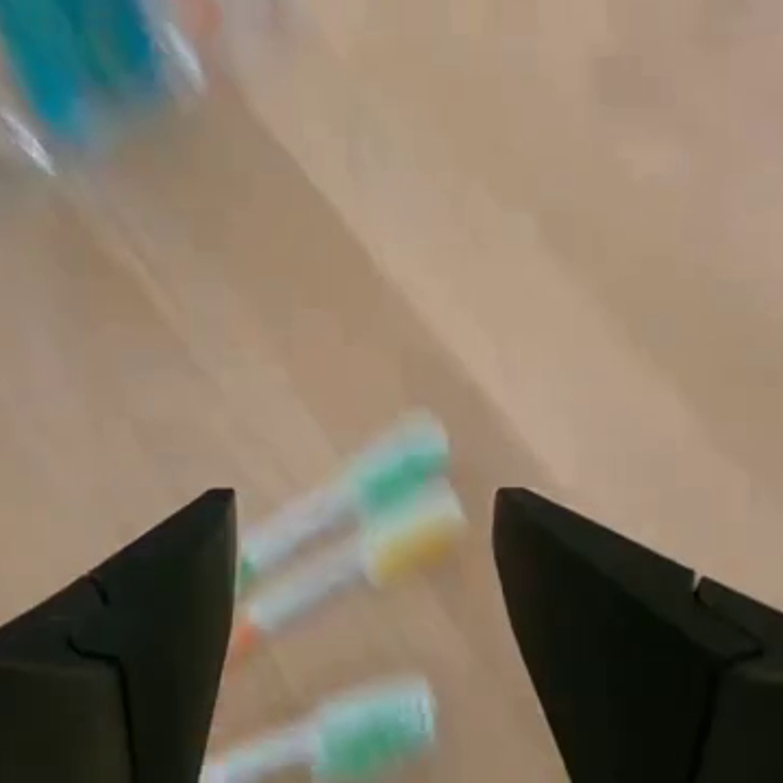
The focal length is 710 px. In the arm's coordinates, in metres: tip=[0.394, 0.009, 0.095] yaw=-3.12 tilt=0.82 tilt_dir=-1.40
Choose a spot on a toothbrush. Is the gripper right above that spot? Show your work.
Toothbrush: at (368, 729)
Spot straight below the gripper: (387, 606)
Offset right in the image ~ -0.007 m
Offset up in the image ~ -0.030 m
Image right, in the arm's axes = (cos(yaw), sin(yaw)) = (cos(-3.12), sin(-3.12)) = (-1.000, -0.022)
Image up, in the arm's axes = (-sin(yaw), cos(yaw)) = (0.022, -1.000)
Move = offset right * image right + offset up * image up = -0.007 * (-1.000, -0.022) + (-0.030) * (0.022, -1.000) = (0.006, 0.030) m
New position = tip + move = (0.394, 0.009) + (0.006, 0.030) = (0.400, 0.039) m
Length of the move = sqrt(0.006**2 + 0.030**2) = 0.031 m
Lined up (within 0.02 m)? 0.031 >= 0.02, so no
